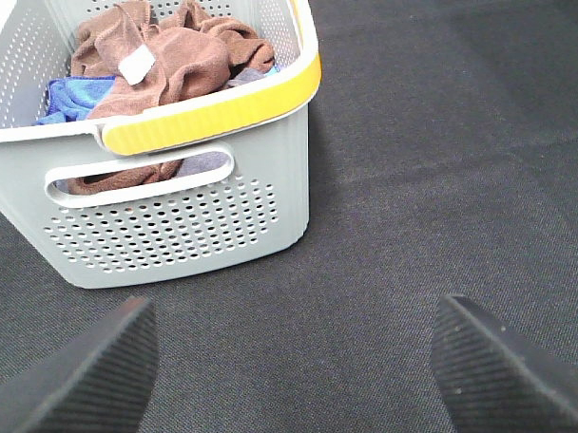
The gripper stays where it is. In which sideways direction in the picture should the grey perforated basket at [183, 218] be moved to line up with it?
A) right
B) left
A)

Is the towel at [186, 57] to the right or left of the gripper in the image?
A) right
B) left
B)

Pick the blue cloth at [72, 95] as your reference: is the grey perforated basket at [183, 218] to the left or to the right in the frame?
A) right
B) left
A)

what sideways direction should the small white tag move in to be centred in the image horizontally?
A) right
B) left
A)

Down or up in the picture: which way must the small white tag go to end up at the grey perforated basket at [183, 218]?
A) up
B) down
B)

what vertical direction in the picture gets the gripper away from the towel at [186, 57], down or up?
A) down
B) up
A)

As seen in the frame, should the blue cloth at [72, 95] be carried up or down to reach the grey perforated basket at [183, 218]?
A) up
B) down
B)

